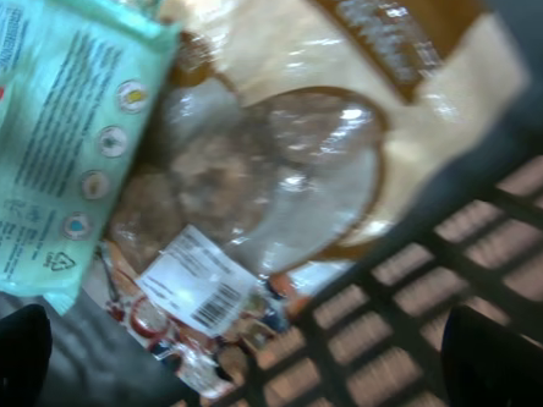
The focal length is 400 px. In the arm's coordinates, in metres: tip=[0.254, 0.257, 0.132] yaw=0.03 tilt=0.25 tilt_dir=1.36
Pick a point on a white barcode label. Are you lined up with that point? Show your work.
White barcode label: at (196, 284)
Where the gripper would land: (227, 222)
Gap right in the picture ≈ -0.014 m
Gap up in the picture ≈ -0.030 m
Picture right, in the arm's axes = (cos(yaw), sin(yaw)) = (cos(0.03), sin(0.03)) = (1.000, 0.030)
Picture up, in the arm's axes = (-sin(yaw), cos(yaw)) = (-0.030, 1.000)
Move = gap right × picture right + gap up × picture up = -0.014 × (1.000, 0.030) + (-0.030) × (-0.030, 1.000) = (-0.013, -0.030) m
Goal = tip + move = (0.254, 0.257) + (-0.013, -0.030) = (0.241, 0.227) m
Distance to move = √((-0.013)² + (-0.030)²) = 0.033 m
Lined up (within 0.02 m)? 0.033 ≥ 0.02, so no
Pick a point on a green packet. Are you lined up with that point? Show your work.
Green packet: at (47, 64)
Where the gripper would land: (227, 222)
Gap right in the picture ≈ -0.064 m
Gap up in the picture ≈ 0.065 m
Picture right, in the arm's axes = (cos(yaw), sin(yaw)) = (cos(0.03), sin(0.03)) = (1.000, 0.030)
Picture up, in the arm's axes = (-sin(yaw), cos(yaw)) = (-0.030, 1.000)
Move = gap right × picture right + gap up × picture up = -0.064 × (1.000, 0.030) + 0.065 × (-0.030, 1.000) = (-0.066, 0.063) m
Goal = tip + move = (0.254, 0.257) + (-0.066, 0.063) = (0.188, 0.320) m
Distance to move = √((-0.066)² + 0.063²) = 0.091 m
Lined up (within 0.02 m)? 0.091 ≥ 0.02, so no
